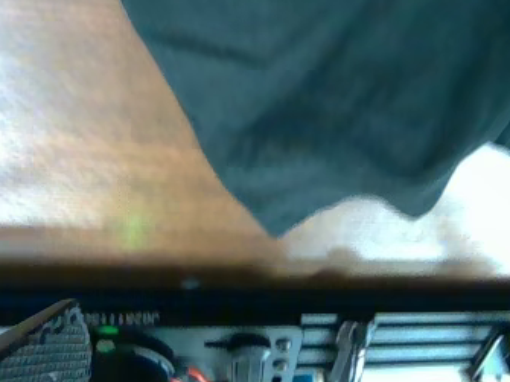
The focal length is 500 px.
Where along the depth axis is the T-shirt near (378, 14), counting from the camera? Measure in centimeters. Answer: 19.4
What planar nudge makes the fingers point straight at the T-shirt? Measure in centimeters. Count left and down as positive. Answer: [-2.0, -3.5]
